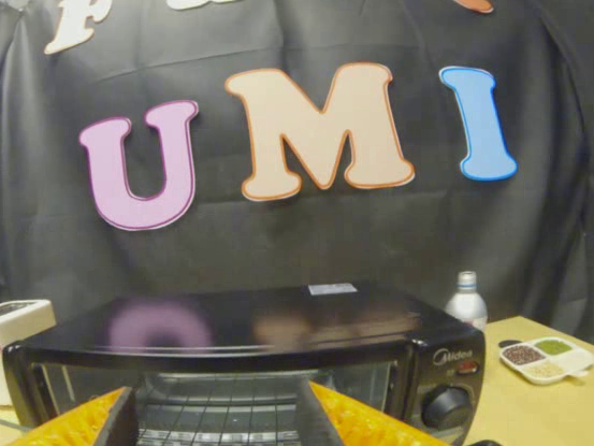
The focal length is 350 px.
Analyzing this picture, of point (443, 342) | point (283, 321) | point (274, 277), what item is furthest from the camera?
point (274, 277)

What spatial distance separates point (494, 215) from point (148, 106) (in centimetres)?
83.8

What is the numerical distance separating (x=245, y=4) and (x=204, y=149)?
1.604ft

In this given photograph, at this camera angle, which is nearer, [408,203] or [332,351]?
[332,351]

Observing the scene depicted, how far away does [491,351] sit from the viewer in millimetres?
553

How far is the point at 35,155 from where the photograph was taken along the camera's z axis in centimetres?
72.5

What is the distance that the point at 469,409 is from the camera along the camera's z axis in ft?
0.58

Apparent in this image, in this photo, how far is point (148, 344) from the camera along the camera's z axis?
200mm

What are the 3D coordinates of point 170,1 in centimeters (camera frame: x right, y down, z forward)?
(-30.7, -74.2, 76.6)

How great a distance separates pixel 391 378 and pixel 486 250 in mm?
643

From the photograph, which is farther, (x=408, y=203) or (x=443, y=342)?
(x=408, y=203)

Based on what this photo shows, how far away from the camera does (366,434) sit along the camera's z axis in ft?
0.31

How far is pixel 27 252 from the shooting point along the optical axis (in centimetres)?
71.1

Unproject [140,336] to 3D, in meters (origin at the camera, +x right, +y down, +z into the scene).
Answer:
(-0.109, 0.093, 0.219)

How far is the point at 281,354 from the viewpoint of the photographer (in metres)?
0.19

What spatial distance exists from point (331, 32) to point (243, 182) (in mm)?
477

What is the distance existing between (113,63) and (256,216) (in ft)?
2.01

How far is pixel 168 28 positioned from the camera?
75.2cm

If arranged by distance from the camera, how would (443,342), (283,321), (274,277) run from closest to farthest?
1. (443,342)
2. (283,321)
3. (274,277)

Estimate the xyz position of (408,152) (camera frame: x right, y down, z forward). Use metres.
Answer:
(0.243, -0.174, 0.716)

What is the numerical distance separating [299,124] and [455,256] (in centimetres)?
46.0

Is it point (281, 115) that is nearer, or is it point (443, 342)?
point (443, 342)

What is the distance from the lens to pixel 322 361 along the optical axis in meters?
0.19
